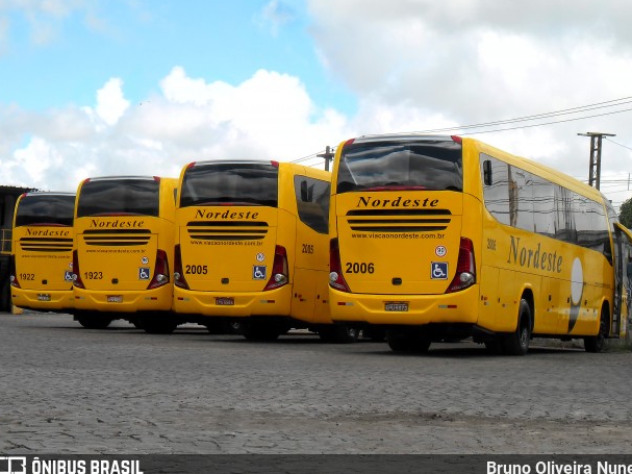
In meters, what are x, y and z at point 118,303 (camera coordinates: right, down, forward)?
(-4.30, 1.45, 27.37)

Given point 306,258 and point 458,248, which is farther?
point 306,258

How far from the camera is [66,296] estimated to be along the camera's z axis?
1226 inches

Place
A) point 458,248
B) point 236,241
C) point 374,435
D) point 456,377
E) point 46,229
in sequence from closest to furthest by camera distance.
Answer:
point 374,435 → point 456,377 → point 458,248 → point 236,241 → point 46,229

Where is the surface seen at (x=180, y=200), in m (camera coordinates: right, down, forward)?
(-2.62, -0.71, 24.37)

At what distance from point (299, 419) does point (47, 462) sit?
302 cm

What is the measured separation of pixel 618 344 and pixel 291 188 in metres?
9.14

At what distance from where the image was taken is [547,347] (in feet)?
96.3

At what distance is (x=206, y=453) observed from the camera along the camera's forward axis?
8.16m

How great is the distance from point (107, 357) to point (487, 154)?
6733mm

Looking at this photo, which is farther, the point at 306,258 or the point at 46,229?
the point at 46,229

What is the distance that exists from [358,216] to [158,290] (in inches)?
328

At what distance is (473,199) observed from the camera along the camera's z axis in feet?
63.0

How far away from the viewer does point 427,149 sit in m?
19.6

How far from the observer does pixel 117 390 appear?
487 inches

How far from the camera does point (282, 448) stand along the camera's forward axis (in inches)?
335

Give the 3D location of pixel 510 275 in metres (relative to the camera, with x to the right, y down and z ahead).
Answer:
(3.22, 0.64, 20.84)

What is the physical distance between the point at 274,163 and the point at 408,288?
5171 millimetres

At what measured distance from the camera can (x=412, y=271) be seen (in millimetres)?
19621

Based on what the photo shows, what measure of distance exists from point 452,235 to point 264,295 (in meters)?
5.34

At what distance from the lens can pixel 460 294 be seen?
19276 mm

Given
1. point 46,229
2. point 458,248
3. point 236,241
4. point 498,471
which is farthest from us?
point 46,229

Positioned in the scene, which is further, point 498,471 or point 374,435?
point 374,435
